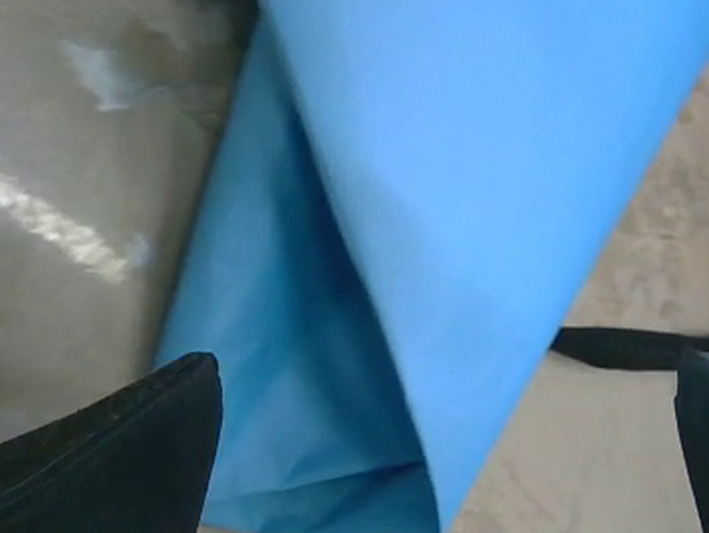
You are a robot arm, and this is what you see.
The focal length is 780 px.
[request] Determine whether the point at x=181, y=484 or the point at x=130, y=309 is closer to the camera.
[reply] the point at x=181, y=484
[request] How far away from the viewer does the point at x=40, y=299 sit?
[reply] 0.210 meters
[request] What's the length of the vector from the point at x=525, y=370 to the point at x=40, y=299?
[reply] 0.136 meters
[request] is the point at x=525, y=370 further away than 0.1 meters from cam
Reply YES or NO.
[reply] YES
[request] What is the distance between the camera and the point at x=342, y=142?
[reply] 0.194 meters
